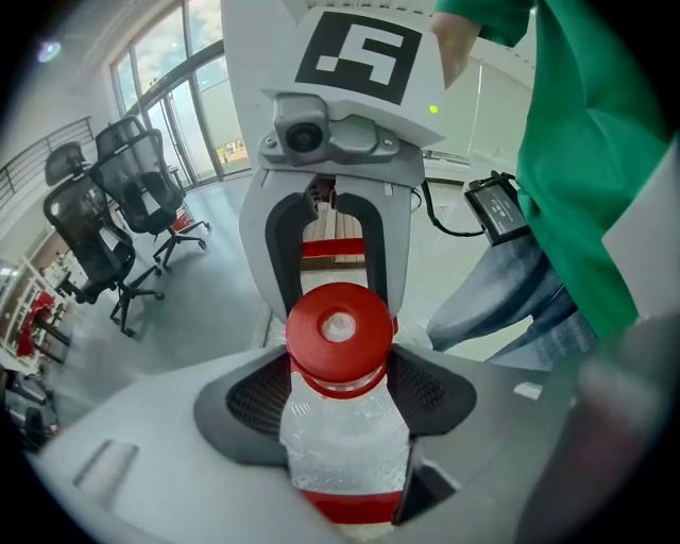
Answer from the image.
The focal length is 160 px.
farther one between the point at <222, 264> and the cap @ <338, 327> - The point at <222, 264>.
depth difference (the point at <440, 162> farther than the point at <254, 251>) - 8 ft.
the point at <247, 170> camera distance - 9 ft.
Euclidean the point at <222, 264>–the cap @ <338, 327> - 4 ft.
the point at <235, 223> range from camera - 5 ft.
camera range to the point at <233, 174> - 9 ft.
